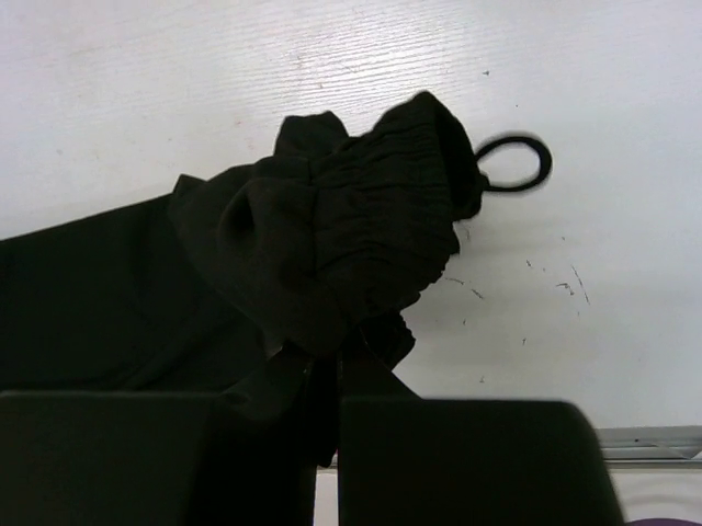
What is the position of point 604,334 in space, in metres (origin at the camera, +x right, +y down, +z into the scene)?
(0.204, 0.053, 0.343)

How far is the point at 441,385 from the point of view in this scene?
0.379 m

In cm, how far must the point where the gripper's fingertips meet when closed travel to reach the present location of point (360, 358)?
5.2

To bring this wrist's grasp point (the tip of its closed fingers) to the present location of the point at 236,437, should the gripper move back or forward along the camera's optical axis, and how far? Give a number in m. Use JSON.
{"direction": "back", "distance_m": 0.110}

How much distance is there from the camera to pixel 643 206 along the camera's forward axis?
0.318 meters

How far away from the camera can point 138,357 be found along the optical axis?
1.390 feet

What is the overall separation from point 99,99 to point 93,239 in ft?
0.423

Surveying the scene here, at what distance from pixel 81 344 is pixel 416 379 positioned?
0.338m

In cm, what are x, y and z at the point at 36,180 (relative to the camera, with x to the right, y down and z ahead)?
(-30.5, -8.7, 41.1)

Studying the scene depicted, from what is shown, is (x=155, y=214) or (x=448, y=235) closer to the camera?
(x=448, y=235)

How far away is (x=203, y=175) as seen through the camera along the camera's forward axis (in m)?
0.378

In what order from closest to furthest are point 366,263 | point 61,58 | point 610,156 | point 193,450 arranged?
point 193,450 → point 366,263 → point 610,156 → point 61,58

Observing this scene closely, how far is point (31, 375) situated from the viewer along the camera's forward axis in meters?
0.452

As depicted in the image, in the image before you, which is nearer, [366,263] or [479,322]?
[366,263]

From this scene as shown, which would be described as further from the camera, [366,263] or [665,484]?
[665,484]

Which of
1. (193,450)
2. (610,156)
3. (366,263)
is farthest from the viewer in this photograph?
(610,156)

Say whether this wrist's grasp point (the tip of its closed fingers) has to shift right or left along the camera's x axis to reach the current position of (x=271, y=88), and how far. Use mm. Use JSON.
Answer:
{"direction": "left", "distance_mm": 59}

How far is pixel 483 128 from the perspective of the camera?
1.074 ft

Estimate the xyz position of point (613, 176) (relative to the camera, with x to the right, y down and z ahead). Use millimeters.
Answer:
(196, -69, 318)

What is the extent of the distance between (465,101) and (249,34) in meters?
0.181

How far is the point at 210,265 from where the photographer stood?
0.433 ft

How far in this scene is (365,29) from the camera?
32.8cm

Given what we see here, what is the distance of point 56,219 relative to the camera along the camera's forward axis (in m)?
0.417

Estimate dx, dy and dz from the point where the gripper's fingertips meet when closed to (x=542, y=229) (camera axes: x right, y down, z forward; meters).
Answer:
(0.156, -0.048, 0.186)

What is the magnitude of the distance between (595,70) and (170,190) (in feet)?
1.168

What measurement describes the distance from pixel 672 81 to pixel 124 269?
474mm

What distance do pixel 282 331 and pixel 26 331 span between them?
0.463 meters
